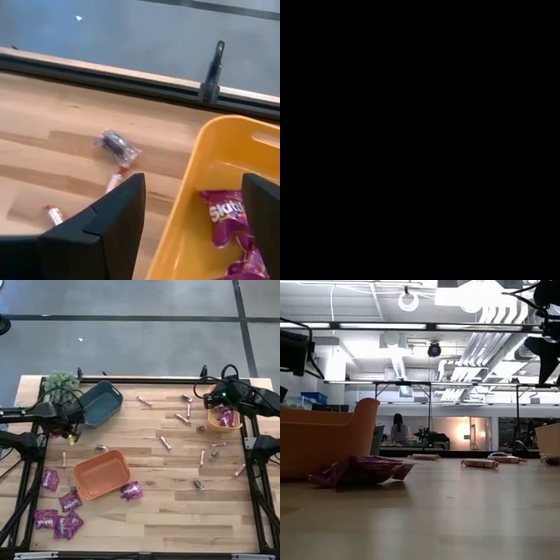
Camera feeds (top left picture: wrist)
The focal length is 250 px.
Lining my fingers up with the yellow bin at pixel (270, 166) takes a sideways move of 96 millimetres right.
The remaining forward travel before the fingers are even with the yellow bin at pixel (270, 166) is 157 millimetres.
